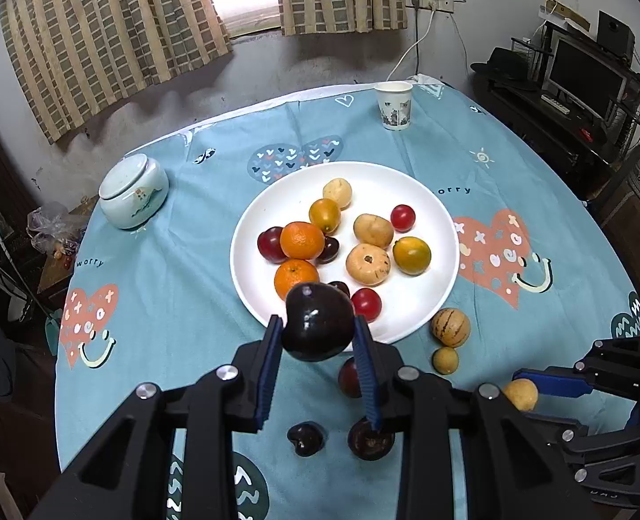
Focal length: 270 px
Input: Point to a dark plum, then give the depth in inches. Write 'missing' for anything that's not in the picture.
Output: [317, 328], 4.2 inches
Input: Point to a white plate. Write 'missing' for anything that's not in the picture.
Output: [443, 255]
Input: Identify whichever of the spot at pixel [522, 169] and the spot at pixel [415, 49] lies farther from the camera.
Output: spot at pixel [415, 49]
